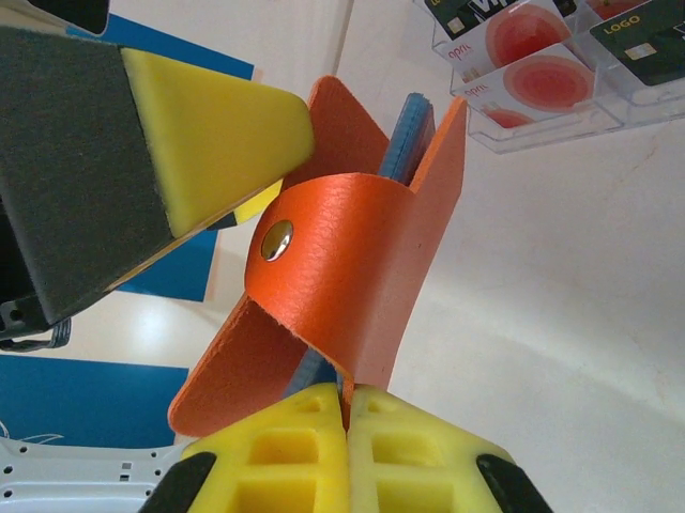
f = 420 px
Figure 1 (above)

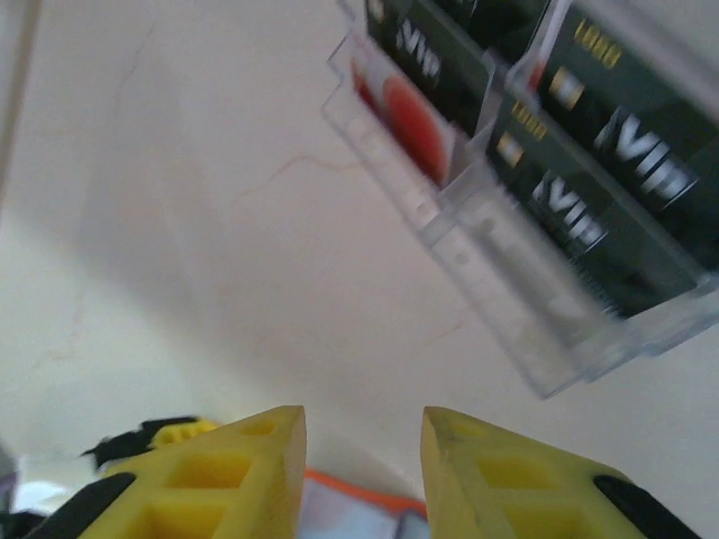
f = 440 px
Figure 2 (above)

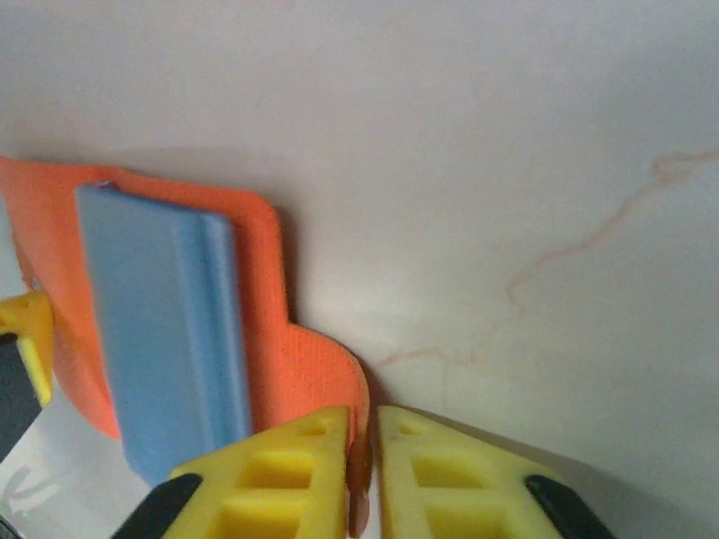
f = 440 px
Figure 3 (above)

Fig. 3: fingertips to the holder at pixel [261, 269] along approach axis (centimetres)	2
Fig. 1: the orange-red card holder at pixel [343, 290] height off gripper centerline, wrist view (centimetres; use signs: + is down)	-3
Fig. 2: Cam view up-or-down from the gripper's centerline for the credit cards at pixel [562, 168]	up
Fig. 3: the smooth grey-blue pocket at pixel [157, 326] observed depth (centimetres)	11
